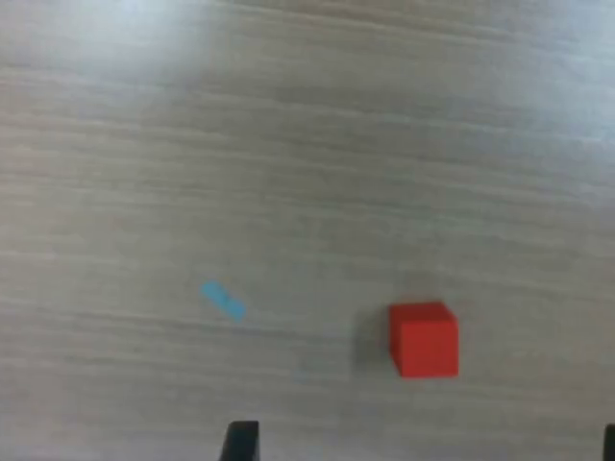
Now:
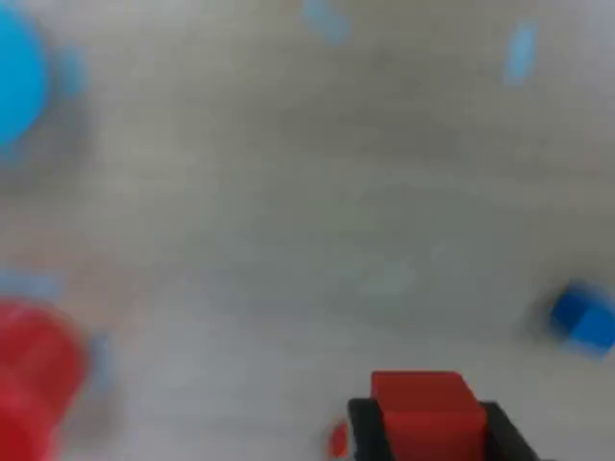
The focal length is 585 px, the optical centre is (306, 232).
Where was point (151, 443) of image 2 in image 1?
out of view
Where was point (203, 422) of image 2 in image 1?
out of view
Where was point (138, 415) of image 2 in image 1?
out of view
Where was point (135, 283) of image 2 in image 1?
out of view
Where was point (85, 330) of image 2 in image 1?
out of view
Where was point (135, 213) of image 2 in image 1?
out of view
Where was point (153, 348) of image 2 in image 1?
out of view
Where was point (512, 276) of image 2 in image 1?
out of view
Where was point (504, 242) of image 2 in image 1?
out of view
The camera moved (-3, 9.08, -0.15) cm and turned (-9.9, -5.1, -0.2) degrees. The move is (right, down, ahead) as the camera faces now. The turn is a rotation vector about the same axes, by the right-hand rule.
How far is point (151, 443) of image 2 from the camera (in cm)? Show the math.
In image 1: out of view, so can't triangulate
Depth ≈ 38.4 cm
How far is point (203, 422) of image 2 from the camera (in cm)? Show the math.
In image 1: out of view, so can't triangulate
Depth ≈ 37.6 cm
